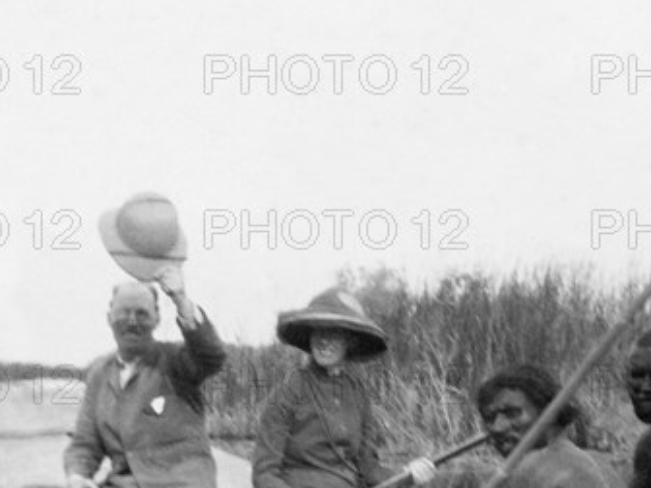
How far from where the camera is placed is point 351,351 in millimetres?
5230

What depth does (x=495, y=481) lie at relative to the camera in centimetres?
341

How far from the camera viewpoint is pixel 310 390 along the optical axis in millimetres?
5123

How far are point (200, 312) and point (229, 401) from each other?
6188mm

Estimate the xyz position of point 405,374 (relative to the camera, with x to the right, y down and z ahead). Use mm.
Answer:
(545, 887, 9775)

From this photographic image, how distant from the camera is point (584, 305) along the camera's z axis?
9.86 metres

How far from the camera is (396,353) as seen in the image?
986 cm

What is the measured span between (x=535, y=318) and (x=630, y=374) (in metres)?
5.46

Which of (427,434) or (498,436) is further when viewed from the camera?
(427,434)

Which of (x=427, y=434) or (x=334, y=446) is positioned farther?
(x=427, y=434)

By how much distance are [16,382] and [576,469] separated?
5169 mm

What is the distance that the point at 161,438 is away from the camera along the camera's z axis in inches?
205

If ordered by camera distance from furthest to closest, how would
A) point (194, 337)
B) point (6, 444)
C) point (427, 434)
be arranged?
point (427, 434) → point (6, 444) → point (194, 337)

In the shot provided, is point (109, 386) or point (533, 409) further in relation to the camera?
point (109, 386)

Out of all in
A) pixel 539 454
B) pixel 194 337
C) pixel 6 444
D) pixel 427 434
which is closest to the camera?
pixel 539 454

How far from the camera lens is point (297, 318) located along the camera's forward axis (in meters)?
5.06

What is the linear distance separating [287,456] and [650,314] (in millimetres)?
5316

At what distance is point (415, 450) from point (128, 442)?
4373 millimetres

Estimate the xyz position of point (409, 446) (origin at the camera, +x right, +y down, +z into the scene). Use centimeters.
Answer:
(55, 132, 941)

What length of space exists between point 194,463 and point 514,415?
76.8 inches

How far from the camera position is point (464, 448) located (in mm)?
4898

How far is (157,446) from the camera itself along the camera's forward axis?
5.21m

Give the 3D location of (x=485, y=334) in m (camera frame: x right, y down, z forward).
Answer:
(1.08, 0.61, 9.70)
